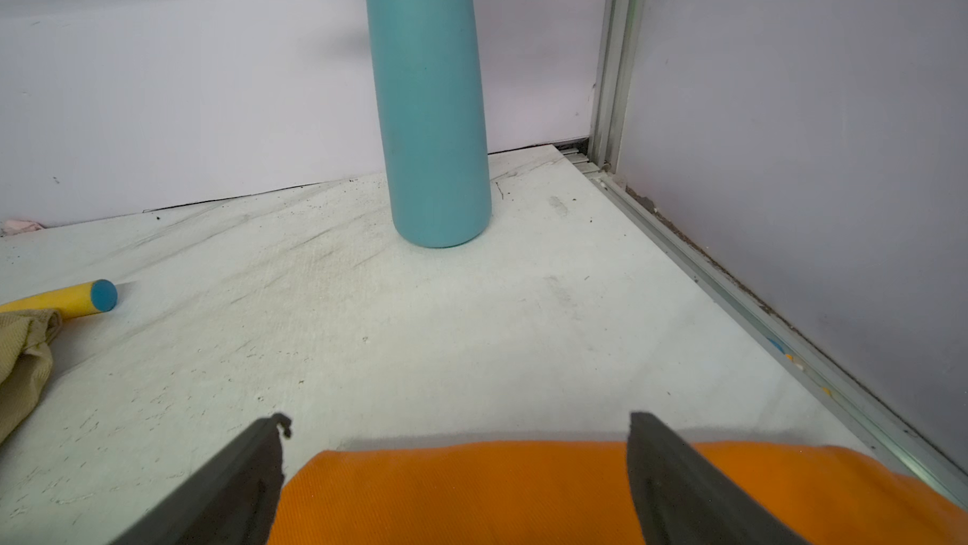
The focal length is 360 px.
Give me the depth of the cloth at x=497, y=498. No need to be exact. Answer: approximately 6 in
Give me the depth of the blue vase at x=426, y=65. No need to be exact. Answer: approximately 11 in
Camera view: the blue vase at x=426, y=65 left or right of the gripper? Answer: left
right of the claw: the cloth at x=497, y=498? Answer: yes
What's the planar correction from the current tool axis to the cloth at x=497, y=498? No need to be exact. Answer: right by 1 in / down by 3 in
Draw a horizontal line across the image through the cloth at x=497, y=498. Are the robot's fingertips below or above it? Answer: above
